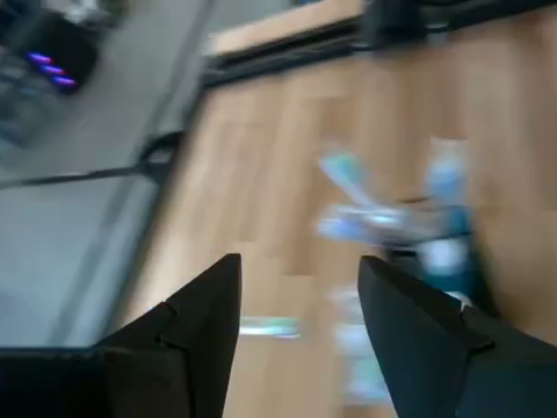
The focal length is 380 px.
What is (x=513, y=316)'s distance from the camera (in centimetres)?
33.0

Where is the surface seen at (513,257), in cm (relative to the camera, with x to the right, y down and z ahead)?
(21.9, 4.5, 35.6)

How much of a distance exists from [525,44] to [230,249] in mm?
452

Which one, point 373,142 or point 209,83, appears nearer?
point 373,142

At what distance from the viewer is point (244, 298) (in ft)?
1.486

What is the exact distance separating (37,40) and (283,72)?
3164 millimetres

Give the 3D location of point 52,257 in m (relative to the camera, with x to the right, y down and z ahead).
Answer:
(-1.329, 0.283, 2.152)

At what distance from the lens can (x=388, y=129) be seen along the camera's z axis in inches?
19.53

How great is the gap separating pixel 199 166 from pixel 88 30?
12.950 ft

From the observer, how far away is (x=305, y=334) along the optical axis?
0.398 m

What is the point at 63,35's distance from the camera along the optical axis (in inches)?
122.01

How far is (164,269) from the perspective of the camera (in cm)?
53.2

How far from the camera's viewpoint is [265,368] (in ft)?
1.302

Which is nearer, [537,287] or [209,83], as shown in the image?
[537,287]

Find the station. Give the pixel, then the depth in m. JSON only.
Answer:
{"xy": [438, 232], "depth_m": 0.284}

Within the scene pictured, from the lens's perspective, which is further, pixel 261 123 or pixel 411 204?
pixel 261 123

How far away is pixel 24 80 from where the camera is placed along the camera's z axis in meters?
3.156

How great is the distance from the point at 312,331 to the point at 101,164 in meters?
2.449
